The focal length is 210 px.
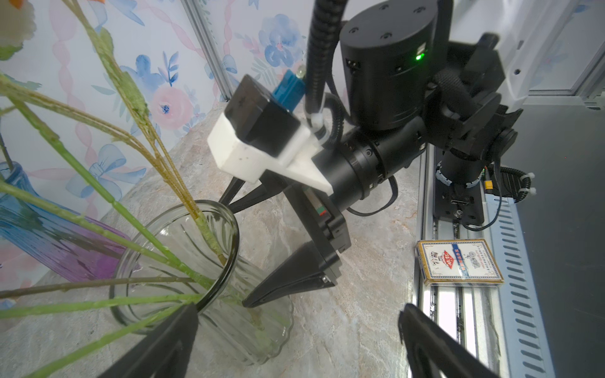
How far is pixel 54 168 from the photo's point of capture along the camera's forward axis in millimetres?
471

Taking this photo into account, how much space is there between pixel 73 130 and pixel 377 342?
28.76 inches

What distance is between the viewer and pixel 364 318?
11.77 inches

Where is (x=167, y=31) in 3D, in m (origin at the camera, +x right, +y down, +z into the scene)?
(-0.392, -0.458, 0.637)

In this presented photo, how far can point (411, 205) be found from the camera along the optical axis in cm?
39.4

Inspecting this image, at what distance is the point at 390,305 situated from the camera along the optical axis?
11.93 inches

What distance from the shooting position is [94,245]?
387 millimetres

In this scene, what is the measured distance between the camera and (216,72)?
0.81 meters

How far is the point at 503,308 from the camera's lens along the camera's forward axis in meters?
0.28

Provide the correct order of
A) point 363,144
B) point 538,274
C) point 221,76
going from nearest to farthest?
point 363,144, point 538,274, point 221,76

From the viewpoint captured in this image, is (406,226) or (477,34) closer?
(477,34)

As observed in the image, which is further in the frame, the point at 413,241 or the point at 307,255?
the point at 413,241

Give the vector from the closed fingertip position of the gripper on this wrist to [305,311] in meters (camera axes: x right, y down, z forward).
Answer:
(0.012, 0.114, 0.225)

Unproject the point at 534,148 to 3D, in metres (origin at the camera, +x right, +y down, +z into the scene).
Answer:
(0.460, -0.083, 0.412)

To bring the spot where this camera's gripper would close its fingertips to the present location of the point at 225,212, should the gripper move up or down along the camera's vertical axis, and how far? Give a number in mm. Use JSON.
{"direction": "up", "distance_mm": 36}

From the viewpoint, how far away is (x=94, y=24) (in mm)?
493

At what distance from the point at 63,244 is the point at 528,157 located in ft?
2.75

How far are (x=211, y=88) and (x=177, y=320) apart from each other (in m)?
0.89

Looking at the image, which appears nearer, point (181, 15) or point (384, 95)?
point (384, 95)

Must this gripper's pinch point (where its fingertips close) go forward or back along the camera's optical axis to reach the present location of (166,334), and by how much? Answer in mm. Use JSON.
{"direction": "back", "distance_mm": 20}

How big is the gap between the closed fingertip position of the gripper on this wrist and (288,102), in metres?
0.10

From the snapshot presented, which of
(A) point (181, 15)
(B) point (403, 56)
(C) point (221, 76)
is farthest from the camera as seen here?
(C) point (221, 76)

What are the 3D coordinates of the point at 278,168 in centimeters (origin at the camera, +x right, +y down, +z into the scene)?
(-1.2, -1.5, 13.1)

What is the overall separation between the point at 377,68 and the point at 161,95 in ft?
2.40

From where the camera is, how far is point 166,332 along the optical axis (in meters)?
0.07

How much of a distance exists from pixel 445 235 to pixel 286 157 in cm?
34.4

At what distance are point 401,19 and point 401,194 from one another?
0.33 meters
